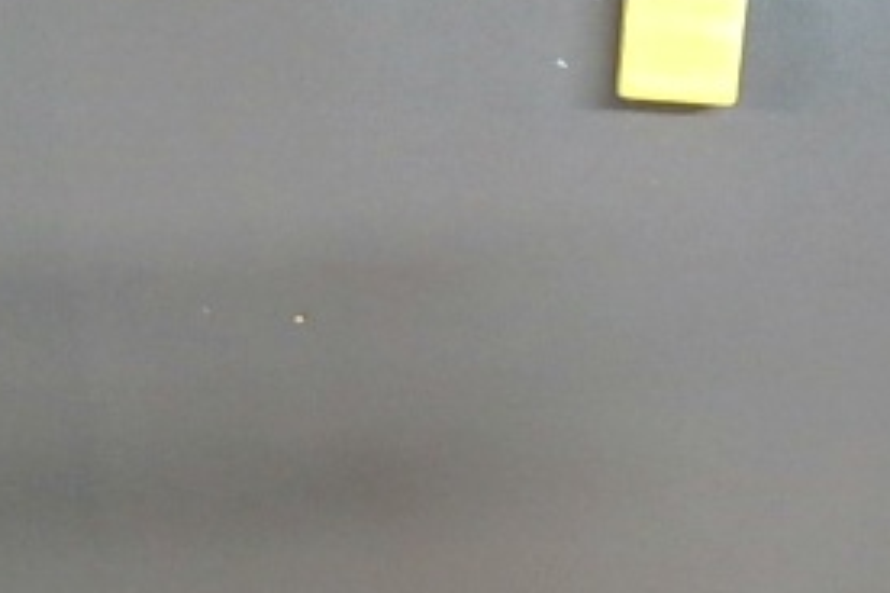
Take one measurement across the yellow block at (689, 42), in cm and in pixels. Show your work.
Actual size: about 5.0 cm
Edge pixels: (624, 37), (742, 47)
Size in pixels = sqrt((742 - 624)^2 + (47 - 37)^2) = 118 px
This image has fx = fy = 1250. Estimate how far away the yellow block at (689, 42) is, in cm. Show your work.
Distance from the camera = focal length * actual size / size in pixels = 1250 * 5.0 / 118 = 53.0 cm
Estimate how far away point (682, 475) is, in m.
0.61
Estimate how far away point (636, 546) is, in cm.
61.8
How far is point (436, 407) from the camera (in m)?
0.60
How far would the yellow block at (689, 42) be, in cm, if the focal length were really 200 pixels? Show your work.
Distance from the camera = focal length * actual size / size in pixels = 200 * 5.0 / 118 = 8.5 cm
